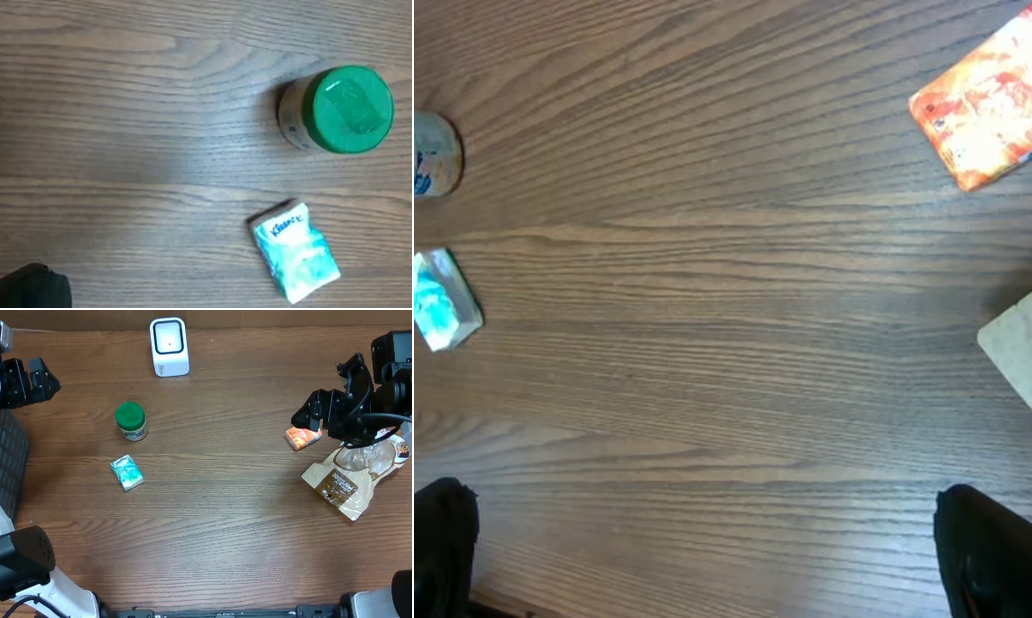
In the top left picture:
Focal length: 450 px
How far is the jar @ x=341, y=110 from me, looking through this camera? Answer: About 31.0cm.
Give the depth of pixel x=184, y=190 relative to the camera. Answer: About 38.4cm.
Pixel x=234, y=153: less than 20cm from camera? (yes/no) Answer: No.
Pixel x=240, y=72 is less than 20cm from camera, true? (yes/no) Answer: No.
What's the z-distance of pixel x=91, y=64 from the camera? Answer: About 37.0cm.
